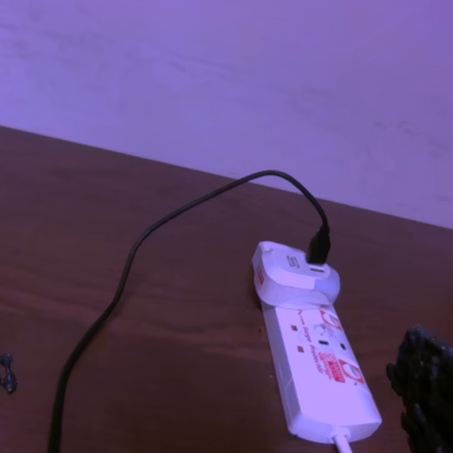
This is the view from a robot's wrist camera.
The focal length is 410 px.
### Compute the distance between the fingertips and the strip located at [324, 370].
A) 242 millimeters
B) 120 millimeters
A

